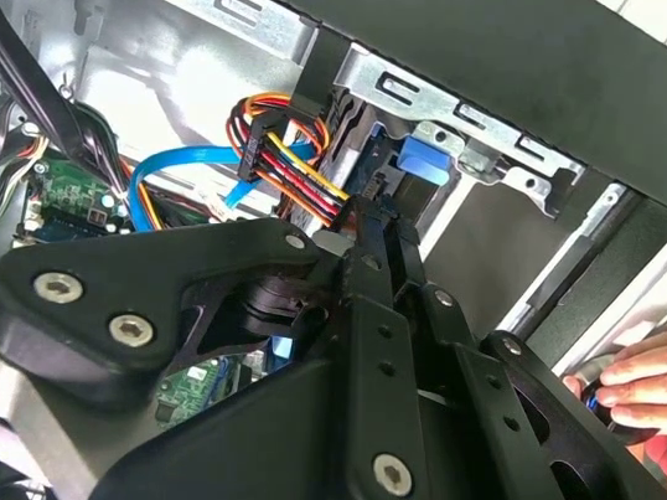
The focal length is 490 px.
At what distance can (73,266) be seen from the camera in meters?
0.075

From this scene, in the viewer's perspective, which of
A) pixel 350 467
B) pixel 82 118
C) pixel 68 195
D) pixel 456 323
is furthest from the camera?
pixel 68 195

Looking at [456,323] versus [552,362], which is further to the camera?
[552,362]

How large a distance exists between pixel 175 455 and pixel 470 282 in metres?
0.212

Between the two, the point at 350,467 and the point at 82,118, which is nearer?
the point at 350,467

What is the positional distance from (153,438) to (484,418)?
0.052 m

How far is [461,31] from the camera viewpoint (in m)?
0.128

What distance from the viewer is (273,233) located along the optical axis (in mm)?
108

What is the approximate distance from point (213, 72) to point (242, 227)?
22.2cm

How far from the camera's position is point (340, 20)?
0.127 meters

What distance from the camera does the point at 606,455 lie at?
0.294 feet

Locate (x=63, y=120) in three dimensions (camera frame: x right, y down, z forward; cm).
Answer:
(-10.4, -5.0, 19.1)

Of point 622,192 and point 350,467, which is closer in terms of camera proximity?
point 350,467

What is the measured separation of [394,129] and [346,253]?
5.7cm

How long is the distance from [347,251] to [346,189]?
57 millimetres

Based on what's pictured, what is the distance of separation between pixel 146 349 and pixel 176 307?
1.1cm

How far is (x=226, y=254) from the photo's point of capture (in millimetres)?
95

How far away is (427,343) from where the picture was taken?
10.9 cm

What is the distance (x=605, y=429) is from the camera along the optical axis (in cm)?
9.8

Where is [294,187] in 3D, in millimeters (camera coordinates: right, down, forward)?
(-13, -21, 166)

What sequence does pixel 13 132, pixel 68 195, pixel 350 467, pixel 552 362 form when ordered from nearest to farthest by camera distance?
pixel 350 467 < pixel 552 362 < pixel 13 132 < pixel 68 195

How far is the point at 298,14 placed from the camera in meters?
0.128

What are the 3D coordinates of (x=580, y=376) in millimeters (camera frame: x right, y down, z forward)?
(214, 110, 417)
